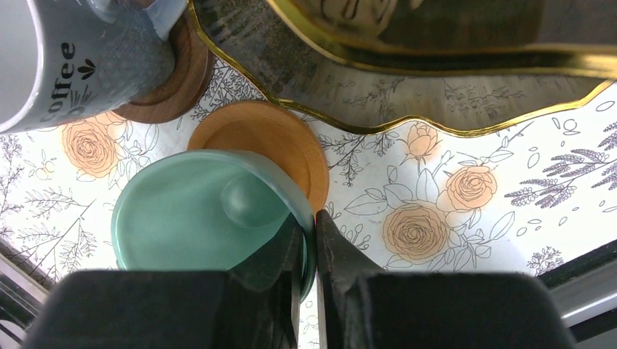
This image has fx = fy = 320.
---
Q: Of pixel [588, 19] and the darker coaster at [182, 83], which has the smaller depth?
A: Pixel [588, 19].
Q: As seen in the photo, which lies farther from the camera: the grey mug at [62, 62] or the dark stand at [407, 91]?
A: The dark stand.
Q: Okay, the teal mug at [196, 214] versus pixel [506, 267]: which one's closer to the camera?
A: The teal mug at [196, 214].
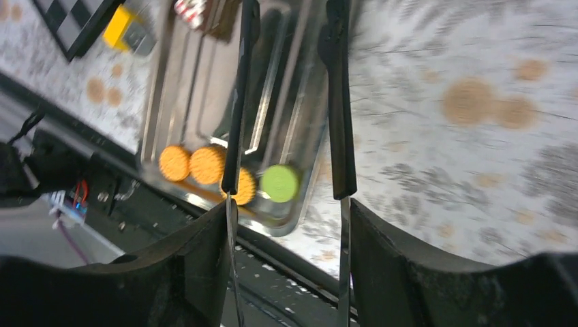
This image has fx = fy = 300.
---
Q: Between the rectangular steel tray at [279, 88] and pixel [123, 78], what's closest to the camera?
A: The rectangular steel tray at [279, 88].
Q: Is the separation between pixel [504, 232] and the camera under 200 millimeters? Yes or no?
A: No.
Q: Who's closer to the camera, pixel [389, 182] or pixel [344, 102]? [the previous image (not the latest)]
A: Pixel [344, 102].
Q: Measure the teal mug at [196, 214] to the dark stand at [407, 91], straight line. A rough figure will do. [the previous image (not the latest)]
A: About 120 millimeters.
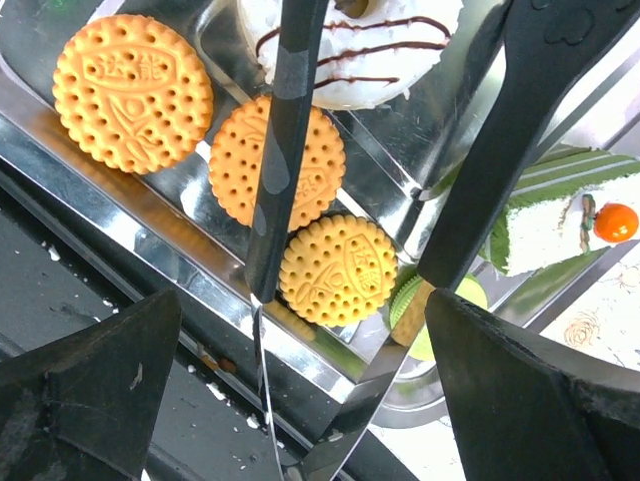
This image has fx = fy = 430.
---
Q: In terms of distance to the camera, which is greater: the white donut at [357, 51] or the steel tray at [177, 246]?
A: The steel tray.
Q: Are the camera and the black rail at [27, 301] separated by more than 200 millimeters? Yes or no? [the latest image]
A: No.
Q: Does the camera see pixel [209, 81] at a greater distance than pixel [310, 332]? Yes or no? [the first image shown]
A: No.
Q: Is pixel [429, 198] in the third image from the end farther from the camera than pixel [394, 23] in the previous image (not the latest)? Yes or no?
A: No.
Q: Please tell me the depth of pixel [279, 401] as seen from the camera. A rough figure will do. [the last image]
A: About 207 millimeters.
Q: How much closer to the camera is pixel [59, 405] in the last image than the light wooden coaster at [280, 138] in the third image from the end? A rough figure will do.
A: 105 millimeters.
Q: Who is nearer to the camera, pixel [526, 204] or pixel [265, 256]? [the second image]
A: Pixel [526, 204].
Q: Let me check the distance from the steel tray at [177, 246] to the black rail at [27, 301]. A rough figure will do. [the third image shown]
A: About 62 millimeters.
